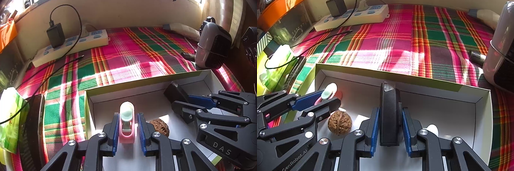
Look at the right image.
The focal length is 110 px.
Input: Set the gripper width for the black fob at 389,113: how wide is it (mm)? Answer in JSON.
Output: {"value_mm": 22}
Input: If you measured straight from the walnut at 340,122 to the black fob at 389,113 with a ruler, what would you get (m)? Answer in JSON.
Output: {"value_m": 0.055}
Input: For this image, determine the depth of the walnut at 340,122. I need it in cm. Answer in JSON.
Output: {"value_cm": 11.0}
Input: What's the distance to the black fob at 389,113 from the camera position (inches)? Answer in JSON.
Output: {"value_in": 4.2}
